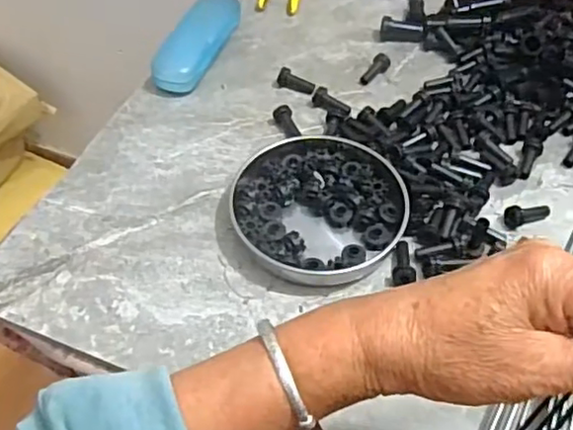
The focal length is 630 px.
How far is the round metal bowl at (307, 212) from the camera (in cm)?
50.7
